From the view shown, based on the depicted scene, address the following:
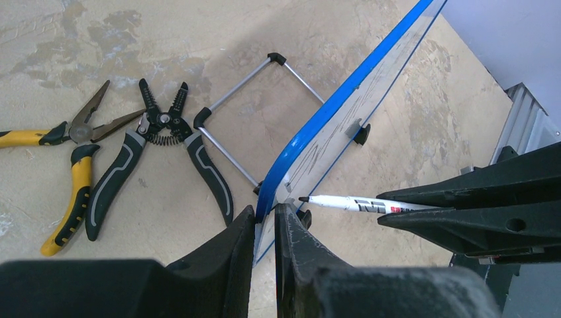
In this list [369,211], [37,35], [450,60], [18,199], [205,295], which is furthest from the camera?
[450,60]

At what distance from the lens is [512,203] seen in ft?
0.606

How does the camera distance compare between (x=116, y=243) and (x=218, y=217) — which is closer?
(x=116, y=243)

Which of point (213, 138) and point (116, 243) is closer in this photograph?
point (116, 243)

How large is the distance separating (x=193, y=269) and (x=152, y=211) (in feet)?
0.758

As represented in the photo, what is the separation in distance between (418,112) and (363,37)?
0.152m

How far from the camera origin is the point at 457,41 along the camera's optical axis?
57.5 centimetres

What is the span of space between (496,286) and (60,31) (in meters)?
0.647

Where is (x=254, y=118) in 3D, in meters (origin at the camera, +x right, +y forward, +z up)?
(-0.032, 0.342, 0.048)

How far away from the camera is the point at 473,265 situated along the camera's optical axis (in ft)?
1.368

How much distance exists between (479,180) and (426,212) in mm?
40

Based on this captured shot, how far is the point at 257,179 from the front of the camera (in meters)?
0.323

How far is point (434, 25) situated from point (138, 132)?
57.1 cm

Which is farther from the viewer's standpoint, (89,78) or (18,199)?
(89,78)

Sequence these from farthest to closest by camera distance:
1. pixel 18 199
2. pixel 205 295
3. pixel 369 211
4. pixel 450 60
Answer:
pixel 450 60 > pixel 18 199 > pixel 369 211 > pixel 205 295

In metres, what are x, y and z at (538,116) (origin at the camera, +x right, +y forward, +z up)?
(0.565, 0.609, 0.094)

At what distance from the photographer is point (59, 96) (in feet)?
0.881

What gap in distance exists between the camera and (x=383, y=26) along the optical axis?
0.489 metres

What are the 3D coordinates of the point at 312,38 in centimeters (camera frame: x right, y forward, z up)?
(4.6, 41.4, 17.5)

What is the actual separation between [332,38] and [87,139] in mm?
349

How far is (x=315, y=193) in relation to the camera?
0.347m

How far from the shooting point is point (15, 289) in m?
0.032

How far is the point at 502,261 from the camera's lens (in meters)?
0.199
